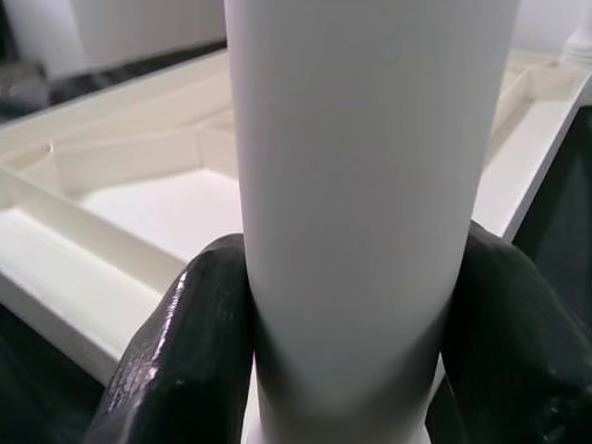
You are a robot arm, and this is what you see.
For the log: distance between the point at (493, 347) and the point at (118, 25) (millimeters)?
955
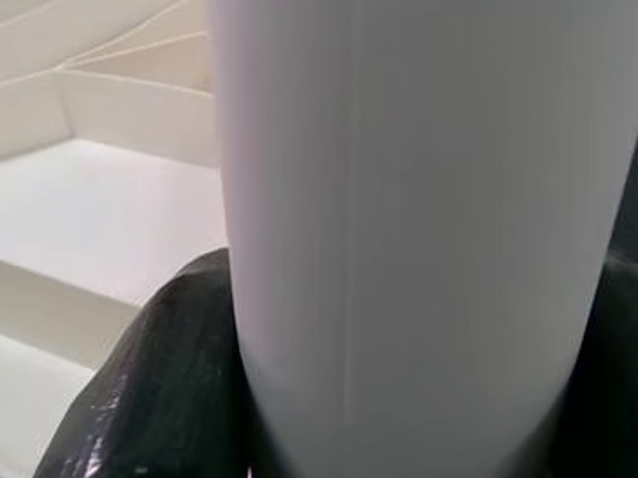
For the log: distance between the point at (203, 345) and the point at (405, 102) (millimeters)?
29
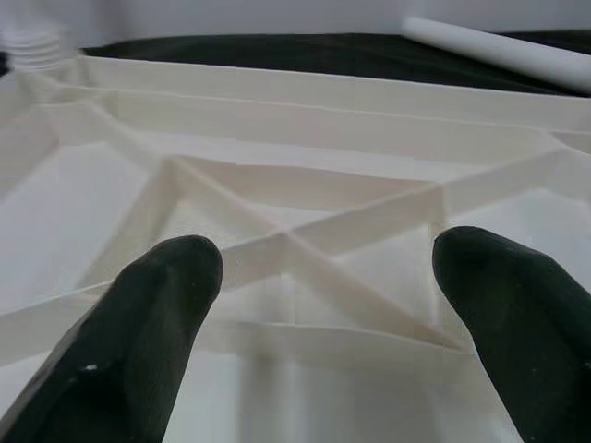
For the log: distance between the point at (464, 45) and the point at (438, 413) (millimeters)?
406
